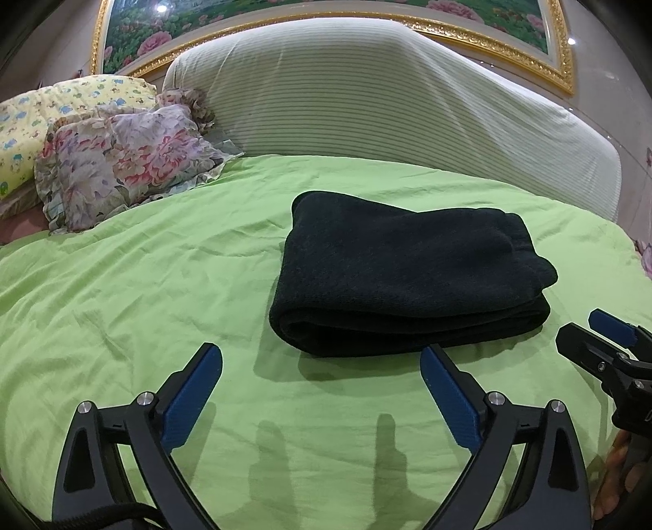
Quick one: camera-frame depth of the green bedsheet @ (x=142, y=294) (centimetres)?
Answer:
Approximately 20.9 cm.
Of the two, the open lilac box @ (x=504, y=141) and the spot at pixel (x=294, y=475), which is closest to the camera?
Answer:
I can't spot any open lilac box.
